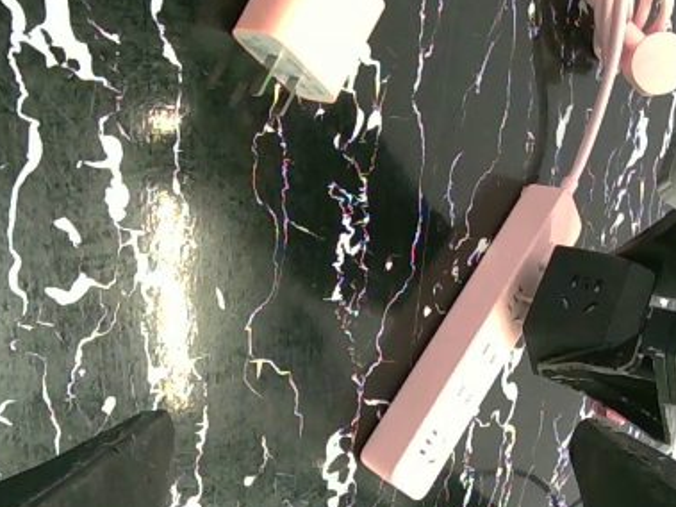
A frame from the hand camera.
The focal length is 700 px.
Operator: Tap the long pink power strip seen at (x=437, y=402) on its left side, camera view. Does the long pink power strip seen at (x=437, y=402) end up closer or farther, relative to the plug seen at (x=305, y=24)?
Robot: farther
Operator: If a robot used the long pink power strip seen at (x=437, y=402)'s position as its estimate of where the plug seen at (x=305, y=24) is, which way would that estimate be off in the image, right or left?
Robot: right
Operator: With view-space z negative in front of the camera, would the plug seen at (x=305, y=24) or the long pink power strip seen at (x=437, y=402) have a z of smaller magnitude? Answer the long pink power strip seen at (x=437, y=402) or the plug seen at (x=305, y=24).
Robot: the plug
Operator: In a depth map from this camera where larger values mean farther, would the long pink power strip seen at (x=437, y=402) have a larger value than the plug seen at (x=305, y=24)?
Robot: yes
